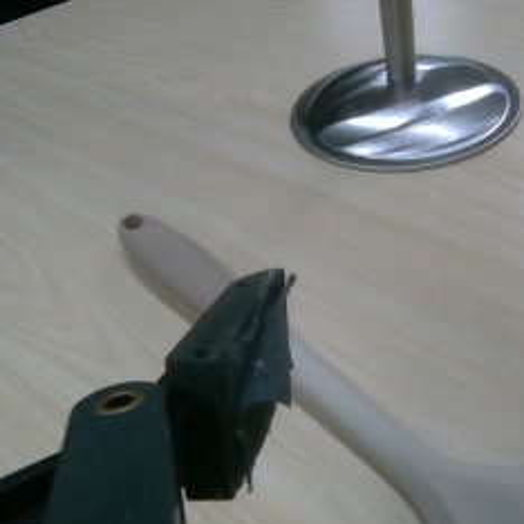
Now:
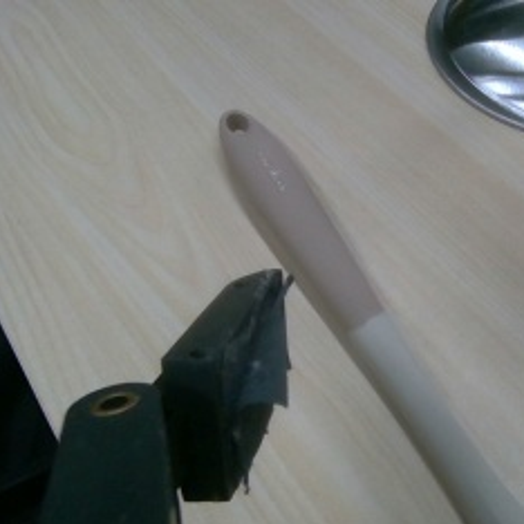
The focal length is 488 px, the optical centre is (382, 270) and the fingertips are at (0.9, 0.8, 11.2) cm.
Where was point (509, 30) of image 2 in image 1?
[362, 109]
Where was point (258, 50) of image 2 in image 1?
[149, 169]
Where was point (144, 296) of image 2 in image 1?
[65, 383]
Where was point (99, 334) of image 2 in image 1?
[22, 427]
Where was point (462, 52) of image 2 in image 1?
[326, 132]
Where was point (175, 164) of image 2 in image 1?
[83, 270]
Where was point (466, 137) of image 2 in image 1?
[338, 189]
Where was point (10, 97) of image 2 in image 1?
out of view
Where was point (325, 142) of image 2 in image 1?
[216, 220]
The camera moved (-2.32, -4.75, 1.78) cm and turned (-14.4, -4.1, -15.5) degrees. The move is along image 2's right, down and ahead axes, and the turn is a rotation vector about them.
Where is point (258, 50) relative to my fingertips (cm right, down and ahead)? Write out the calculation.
Same point in image 1: (149, 169)
Lens distortion: small
With the camera's turn undone = (149, 169) rotated by (14.4, 4.1, 15.5) degrees = (223, -23)
Disparity in y = -23 - 50 = -73 px
Pixels from centre = -23 - 270 = -293 px
Depth = (focal length * move down - pixels from centre * move ahead) / disparity = (488 * (-4.75) - (-293) * 1.78) / (-73) = (-2318 - (-521.54)) / (-73) = -1796.46 / (-73) = 24.6 cm
Right of the camera = (x - centre x) * depth / focal length = (258 - 382) * 24.6 / 488 = -6.3 cm
Down from the camera = (y - centre y) * depth / focal length = (50 - 270) * 24.6 / 488 = -11.1 cm
From the fingertips = (right, down, depth) - fingertips = (-6.3, -11.1, 24.6) - (0.9, 0.8, 11.2) = (-7.2, -11.9, 13.4) cm
Would the fingertips close on that exact spot? no
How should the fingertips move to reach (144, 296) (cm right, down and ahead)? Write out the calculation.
Same point in image 1: (65, 383)
Lens distortion: small
With the camera's turn undone = (65, 383) rotated by (14.4, 4.1, 15.5) degrees = (112, 178)
Disparity in y = 178 - 296 = -118 px
Pixels from centre = 178 - 270 = -92 px
Depth = (focal length * move down - pixels from centre * move ahead) / disparity = (488 * (-4.75) - (-92) * 1.78) / (-118) = (-2318 - (-163.76)) / (-118) = -2154.24 / (-118) = 18.3 cm
Right of the camera = (x - centre x) * depth / focal length = (144 - 382) * 18.3 / 488 = -8.9 cm
Down from the camera = (y - centre y) * depth / focal length = (296 - 270) * 18.3 / 488 = 1.0 cm
From the fingertips = (right, down, depth) - fingertips = (-8.9, 1.0, 18.3) - (0.9, 0.8, 11.2) = (-9.8, 0.2, 7.1) cm
Would the fingertips close on that exact spot? no
